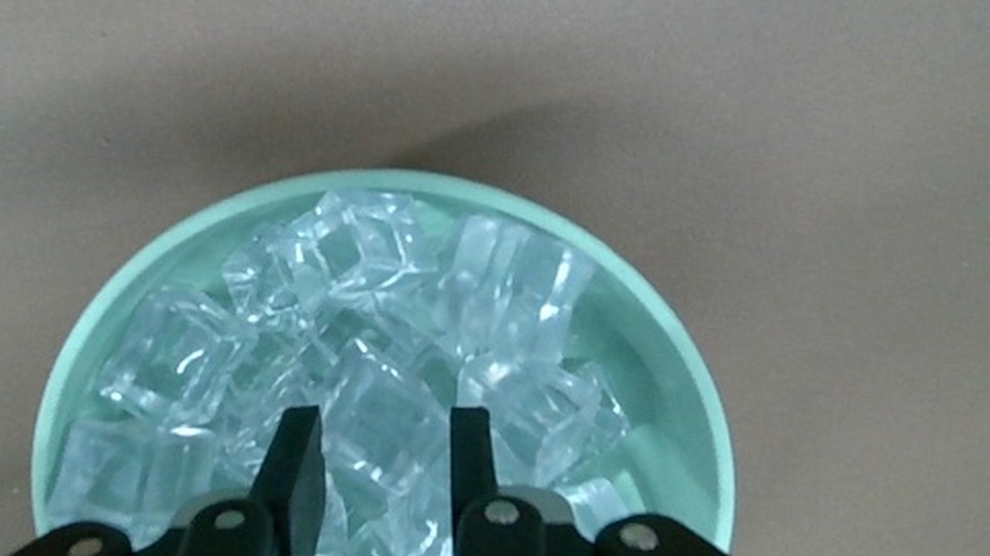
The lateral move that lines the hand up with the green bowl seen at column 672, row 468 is 5.9 centimetres right.
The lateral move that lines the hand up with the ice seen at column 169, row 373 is 4.5 centimetres left.
